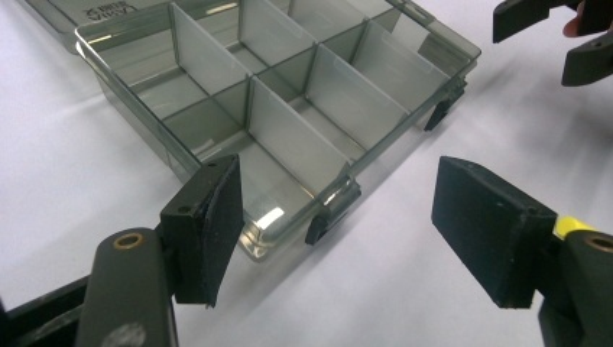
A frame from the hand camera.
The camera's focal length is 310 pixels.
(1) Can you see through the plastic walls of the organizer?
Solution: Yes, the plastic is see-through with a smoky grey tint.
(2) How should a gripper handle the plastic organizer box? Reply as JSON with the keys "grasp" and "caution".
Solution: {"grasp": "grip an outer side wall firmly but gently", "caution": "avoid squeezing hard enough to crack the plastic, and mind the hinged lid"}
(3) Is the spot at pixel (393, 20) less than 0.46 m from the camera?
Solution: yep
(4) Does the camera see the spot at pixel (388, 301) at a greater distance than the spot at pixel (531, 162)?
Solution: nope
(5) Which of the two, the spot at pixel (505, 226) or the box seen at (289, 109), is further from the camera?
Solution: the box seen at (289, 109)
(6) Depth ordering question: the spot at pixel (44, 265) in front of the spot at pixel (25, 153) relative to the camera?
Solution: yep
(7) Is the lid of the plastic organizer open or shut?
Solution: Open
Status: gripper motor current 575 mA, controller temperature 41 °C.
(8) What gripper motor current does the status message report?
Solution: 575 mA
